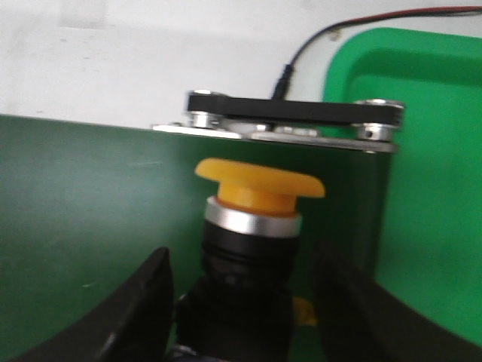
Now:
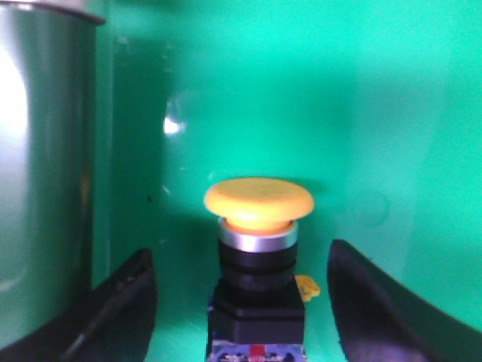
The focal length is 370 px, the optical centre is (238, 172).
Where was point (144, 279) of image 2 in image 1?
on the gripper
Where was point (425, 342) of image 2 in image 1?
on the gripper
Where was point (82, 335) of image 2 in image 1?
on the gripper
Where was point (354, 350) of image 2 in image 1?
on the gripper
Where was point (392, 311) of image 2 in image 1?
on the gripper
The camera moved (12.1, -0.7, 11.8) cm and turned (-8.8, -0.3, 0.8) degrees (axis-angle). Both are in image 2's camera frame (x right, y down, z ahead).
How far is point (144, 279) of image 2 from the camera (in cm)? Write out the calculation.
Same point in image 1: it moves with the camera, so can't triangulate
Estimated depth ≈ 9.9 cm
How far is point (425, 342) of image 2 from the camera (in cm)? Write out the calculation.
Same point in image 1: it moves with the camera, so can't triangulate
Estimated depth ≈ 6.4 cm
